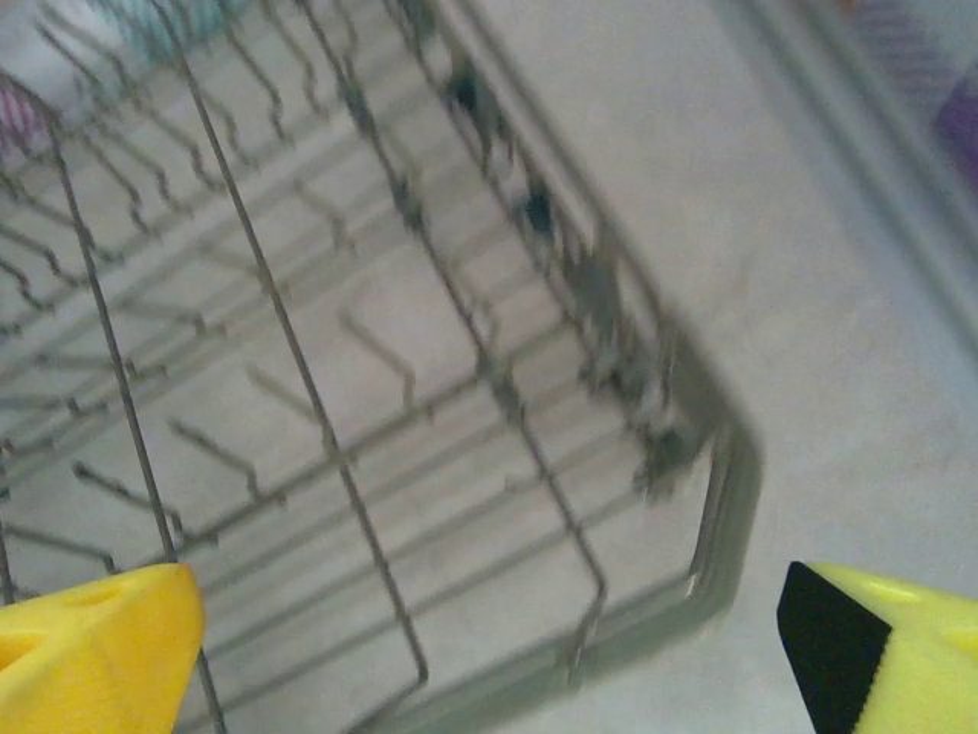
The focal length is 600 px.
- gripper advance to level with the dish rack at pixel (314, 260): 29 cm
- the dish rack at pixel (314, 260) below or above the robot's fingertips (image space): Above
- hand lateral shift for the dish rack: Left: 11 cm
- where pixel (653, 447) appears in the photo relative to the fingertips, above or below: Above
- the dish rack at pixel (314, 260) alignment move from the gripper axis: Left: 11 cm and down: 3 cm
